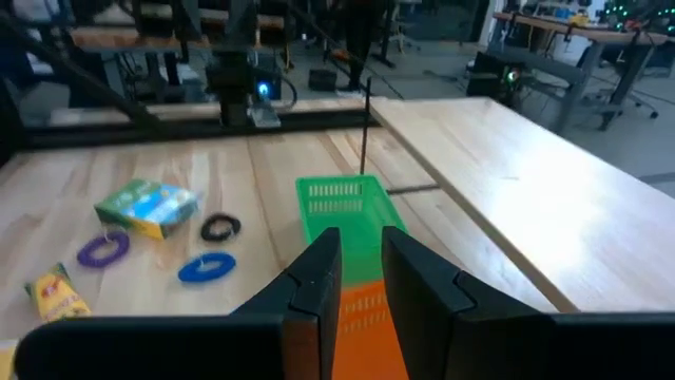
The way the orange tray located at (369, 359) must go, vertically in the frame, to land at the yellow Crayola pack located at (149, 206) is up.
Carrying the orange tray located at (369, 359) to the yellow Crayola pack means a horizontal move to the left in the frame.
